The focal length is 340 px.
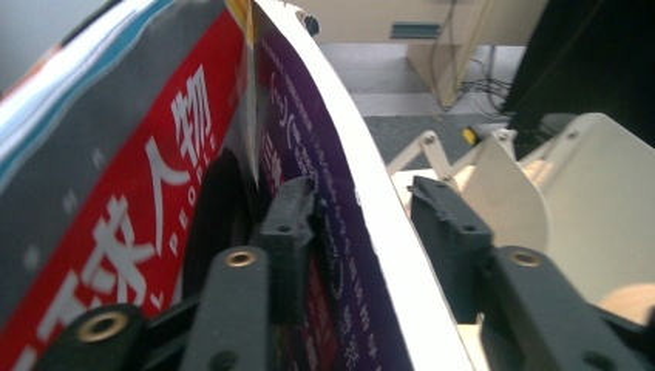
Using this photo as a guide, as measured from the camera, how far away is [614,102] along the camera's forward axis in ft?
4.421

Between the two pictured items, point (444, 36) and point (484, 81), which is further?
point (484, 81)

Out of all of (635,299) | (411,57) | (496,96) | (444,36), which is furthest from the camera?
(411,57)

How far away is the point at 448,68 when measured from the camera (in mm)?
1657

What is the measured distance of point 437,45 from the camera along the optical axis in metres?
1.515

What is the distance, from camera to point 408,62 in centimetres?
210.4

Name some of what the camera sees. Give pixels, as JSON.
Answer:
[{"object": "magazine", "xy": [309, 155]}]

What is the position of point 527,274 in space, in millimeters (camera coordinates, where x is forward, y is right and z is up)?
(65, 39, -17)

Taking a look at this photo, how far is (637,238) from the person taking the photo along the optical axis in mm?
262

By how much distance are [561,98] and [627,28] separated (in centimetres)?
29.6

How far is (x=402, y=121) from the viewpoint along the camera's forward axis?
1.657m

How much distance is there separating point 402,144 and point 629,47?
88.6cm

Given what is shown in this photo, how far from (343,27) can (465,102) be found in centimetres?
86.8

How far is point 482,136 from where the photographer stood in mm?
1590

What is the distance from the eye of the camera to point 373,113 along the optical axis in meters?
1.680

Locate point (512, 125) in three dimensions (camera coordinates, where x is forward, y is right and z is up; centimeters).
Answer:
(151.7, 84.6, 26.8)

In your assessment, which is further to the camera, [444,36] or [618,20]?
[444,36]

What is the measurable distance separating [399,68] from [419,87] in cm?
21.9
